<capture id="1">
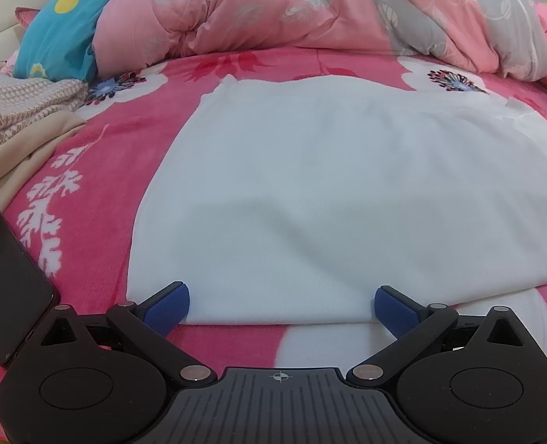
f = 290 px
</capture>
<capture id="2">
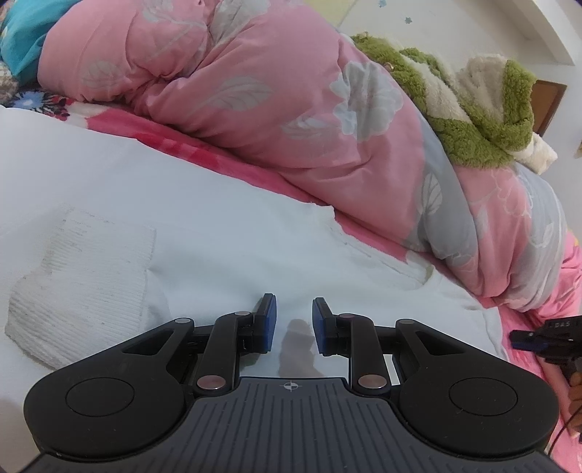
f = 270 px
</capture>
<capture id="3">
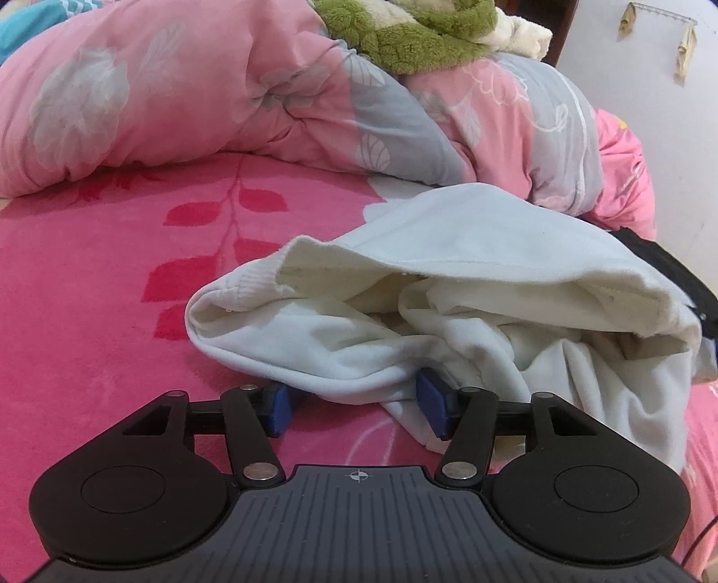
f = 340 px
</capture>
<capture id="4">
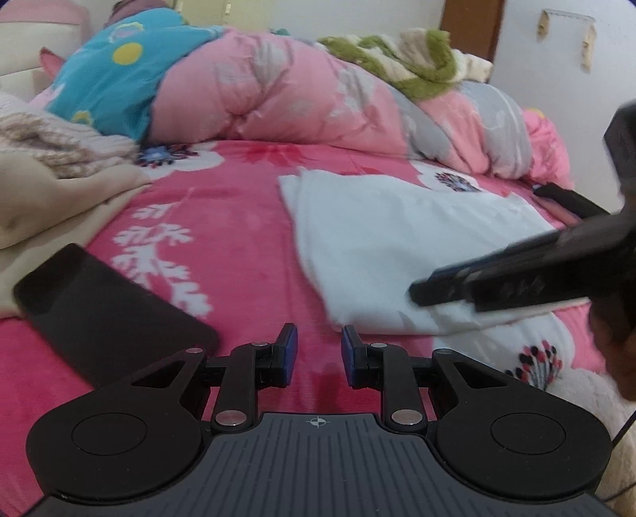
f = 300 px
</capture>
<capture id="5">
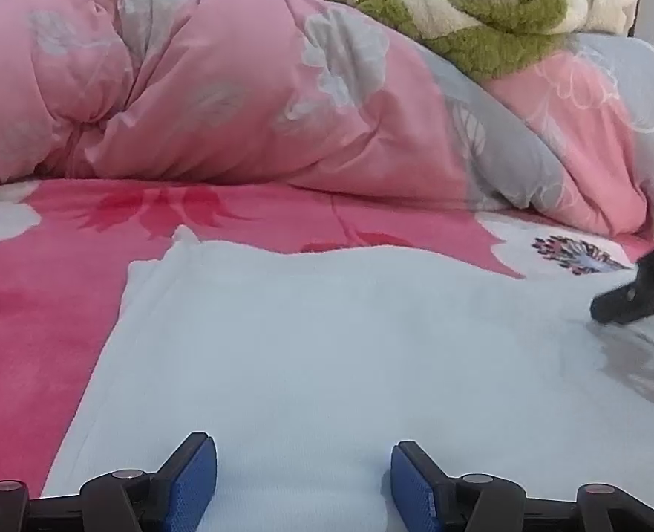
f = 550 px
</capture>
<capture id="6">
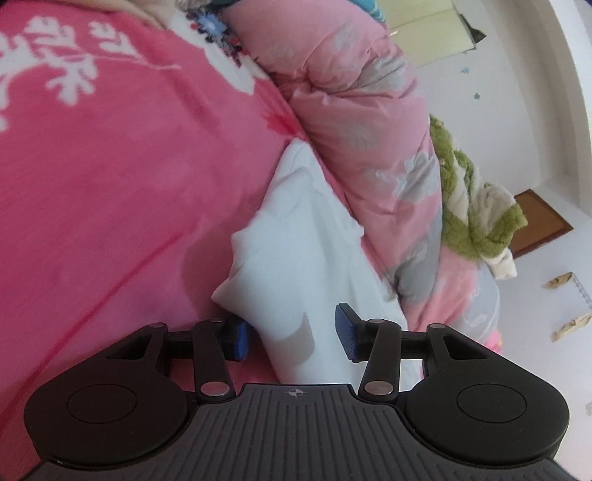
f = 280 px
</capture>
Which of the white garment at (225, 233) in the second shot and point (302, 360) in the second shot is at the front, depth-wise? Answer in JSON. {"answer": "point (302, 360) in the second shot"}
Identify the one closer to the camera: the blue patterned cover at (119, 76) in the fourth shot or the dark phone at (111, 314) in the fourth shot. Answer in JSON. {"answer": "dark phone"}
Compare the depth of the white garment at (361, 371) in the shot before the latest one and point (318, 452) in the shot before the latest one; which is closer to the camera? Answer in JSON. {"answer": "point (318, 452) in the shot before the latest one"}
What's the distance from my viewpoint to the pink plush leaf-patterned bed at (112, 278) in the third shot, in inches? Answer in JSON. {"answer_in": 6.6}
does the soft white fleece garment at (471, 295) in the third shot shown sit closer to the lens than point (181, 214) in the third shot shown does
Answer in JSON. {"answer": true}
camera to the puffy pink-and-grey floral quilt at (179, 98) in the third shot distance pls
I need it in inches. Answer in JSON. {"answer_in": 8.3}
